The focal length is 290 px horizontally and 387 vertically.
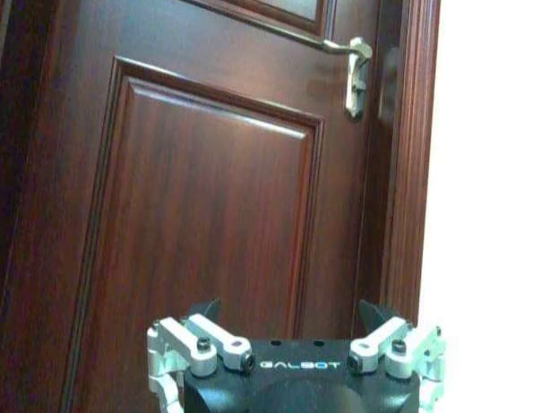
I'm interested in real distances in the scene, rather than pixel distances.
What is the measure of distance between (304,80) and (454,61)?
0.348m

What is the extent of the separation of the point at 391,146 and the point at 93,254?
63.8cm

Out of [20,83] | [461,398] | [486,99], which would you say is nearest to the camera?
[20,83]

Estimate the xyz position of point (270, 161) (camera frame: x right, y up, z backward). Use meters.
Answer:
(-0.009, 0.076, -0.667)

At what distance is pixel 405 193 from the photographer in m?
0.592

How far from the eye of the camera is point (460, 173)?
2.133 feet

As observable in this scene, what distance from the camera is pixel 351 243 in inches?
27.36

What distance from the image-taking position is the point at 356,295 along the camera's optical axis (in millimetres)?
671

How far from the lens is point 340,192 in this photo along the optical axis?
696 mm

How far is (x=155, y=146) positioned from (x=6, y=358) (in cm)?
40.0

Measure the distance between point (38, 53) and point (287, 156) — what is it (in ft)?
1.675

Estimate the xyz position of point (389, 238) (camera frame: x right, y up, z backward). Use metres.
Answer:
(0.234, -0.050, -0.593)

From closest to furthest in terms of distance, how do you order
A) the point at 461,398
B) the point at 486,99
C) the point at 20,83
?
the point at 20,83, the point at 461,398, the point at 486,99

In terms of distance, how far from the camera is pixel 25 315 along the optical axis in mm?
548

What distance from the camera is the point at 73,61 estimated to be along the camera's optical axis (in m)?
0.592

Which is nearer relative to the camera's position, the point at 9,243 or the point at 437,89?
the point at 9,243

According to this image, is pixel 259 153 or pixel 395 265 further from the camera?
pixel 259 153

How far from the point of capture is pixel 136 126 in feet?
2.006

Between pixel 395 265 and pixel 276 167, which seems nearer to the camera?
pixel 395 265

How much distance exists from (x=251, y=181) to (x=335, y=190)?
20.1cm

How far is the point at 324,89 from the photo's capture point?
0.703 metres

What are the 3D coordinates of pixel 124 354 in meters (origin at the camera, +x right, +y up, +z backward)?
(-0.306, -0.226, -0.588)

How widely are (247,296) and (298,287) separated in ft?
0.386
